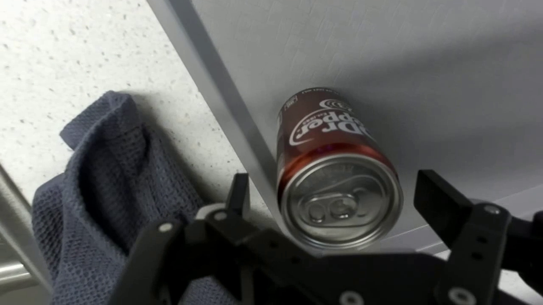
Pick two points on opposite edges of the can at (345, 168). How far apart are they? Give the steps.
True size ≈ 5.2 cm
Endpoints: (277, 169), (394, 168)
Size in the image = sqrt((394 - 277)^2 + (169 - 168)^2) = 117 px
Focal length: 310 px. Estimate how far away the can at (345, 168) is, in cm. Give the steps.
Distance = focal length * true size / size in the image = 310 * 5.2 / 117 = 13.8 cm
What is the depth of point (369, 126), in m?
0.233
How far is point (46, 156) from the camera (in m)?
0.239
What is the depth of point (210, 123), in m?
0.232
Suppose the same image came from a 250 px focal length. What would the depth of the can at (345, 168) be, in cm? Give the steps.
Distance = focal length * true size / size in the image = 250 * 5.2 / 117 = 11.1 cm
